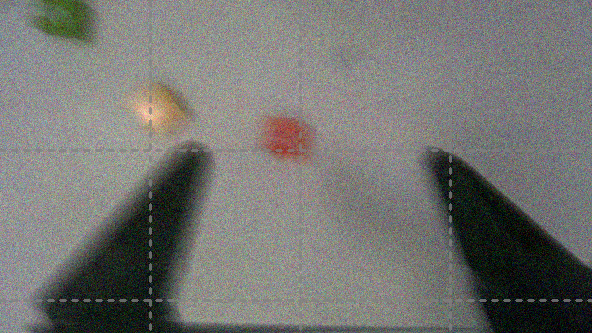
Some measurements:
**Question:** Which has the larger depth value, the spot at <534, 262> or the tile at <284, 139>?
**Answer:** The tile at <284, 139>.

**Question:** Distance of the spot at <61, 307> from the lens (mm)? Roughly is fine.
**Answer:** Approximately 62 millimetres.

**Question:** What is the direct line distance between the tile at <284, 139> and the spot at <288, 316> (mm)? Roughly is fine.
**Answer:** Approximately 161 millimetres.

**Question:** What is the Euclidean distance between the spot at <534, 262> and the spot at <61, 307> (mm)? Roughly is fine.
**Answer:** Approximately 110 millimetres.

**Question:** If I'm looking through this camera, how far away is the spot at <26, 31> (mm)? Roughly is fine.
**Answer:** Approximately 246 millimetres.

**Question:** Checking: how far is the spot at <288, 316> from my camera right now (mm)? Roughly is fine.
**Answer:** Approximately 273 millimetres.

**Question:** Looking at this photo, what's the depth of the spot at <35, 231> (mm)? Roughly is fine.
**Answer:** Approximately 260 millimetres.

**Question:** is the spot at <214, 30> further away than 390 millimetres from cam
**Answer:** No.

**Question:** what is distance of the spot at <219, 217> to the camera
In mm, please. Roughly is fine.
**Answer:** Approximately 265 millimetres.

